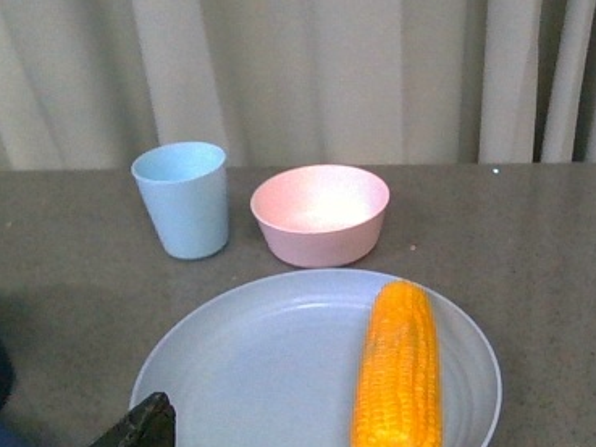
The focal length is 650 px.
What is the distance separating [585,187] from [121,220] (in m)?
0.465

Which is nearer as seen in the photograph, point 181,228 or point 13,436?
point 13,436

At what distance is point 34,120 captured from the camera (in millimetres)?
737

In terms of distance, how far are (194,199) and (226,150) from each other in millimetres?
195

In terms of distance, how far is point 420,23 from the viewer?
0.632m

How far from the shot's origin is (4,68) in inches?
27.68

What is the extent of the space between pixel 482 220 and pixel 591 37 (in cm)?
22.3

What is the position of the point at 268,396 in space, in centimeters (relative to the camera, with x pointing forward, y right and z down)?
(41.5, -1.8, 11.2)

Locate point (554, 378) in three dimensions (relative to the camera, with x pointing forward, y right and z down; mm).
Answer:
(406, 171, 103)

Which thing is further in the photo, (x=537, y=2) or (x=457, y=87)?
(x=457, y=87)

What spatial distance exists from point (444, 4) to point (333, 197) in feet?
0.722

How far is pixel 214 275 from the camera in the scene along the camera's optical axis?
555 mm

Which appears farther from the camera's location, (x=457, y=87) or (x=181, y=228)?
(x=457, y=87)

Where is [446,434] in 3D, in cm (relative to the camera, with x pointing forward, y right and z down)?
(36.2, 8.6, 12.4)

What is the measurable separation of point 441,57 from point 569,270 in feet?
0.868

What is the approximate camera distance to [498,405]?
350mm

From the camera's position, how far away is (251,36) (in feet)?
2.231

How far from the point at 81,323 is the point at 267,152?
31.5 cm

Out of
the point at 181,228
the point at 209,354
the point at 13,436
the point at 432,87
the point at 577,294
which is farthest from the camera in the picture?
the point at 432,87

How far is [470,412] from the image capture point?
0.368 meters

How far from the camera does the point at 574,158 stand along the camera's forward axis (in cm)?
69.4

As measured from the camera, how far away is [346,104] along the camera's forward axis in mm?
682

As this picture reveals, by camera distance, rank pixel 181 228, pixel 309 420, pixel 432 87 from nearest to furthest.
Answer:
pixel 309 420 < pixel 181 228 < pixel 432 87
